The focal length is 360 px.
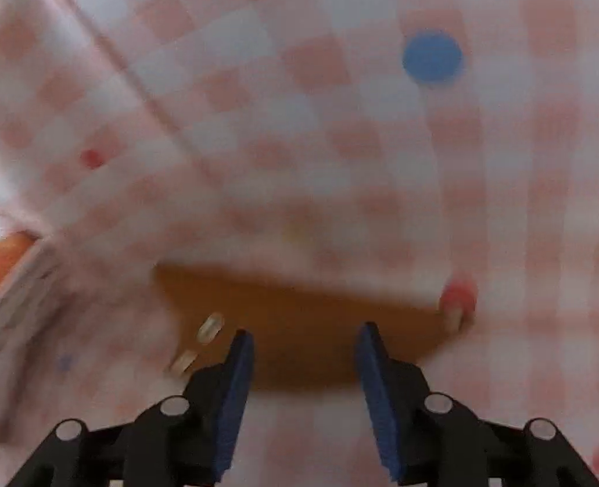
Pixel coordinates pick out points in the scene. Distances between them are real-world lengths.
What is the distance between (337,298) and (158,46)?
11.4cm

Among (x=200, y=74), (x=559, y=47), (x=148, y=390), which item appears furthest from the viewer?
(x=148, y=390)

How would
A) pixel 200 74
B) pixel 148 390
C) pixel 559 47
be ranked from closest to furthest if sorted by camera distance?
pixel 559 47 < pixel 200 74 < pixel 148 390

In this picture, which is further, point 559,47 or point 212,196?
point 212,196

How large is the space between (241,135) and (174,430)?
0.085 metres

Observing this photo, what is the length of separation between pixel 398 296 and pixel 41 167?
163mm

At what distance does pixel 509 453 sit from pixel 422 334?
7.1 centimetres

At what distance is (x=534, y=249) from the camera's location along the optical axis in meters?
0.112

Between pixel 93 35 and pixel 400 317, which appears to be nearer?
pixel 93 35

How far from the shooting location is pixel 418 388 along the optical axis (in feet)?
0.269

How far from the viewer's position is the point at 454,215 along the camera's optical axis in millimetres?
114

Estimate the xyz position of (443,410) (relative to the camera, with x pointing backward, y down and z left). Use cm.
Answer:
(-7.0, 3.7, -3.2)

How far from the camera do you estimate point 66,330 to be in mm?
202

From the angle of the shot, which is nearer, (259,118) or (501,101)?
(501,101)

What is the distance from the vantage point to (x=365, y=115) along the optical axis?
92mm

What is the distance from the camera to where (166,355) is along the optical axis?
0.170 meters

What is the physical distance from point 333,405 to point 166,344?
10.0cm

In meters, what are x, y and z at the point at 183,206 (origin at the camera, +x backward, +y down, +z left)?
(-0.142, -0.016, 0.048)

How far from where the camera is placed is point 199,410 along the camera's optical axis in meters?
0.076

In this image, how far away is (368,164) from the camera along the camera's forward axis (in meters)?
0.107

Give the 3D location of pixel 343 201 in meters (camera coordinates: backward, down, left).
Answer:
(-0.123, -0.014, -0.015)

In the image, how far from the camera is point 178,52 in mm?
84

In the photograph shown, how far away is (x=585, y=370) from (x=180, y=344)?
18.2 cm
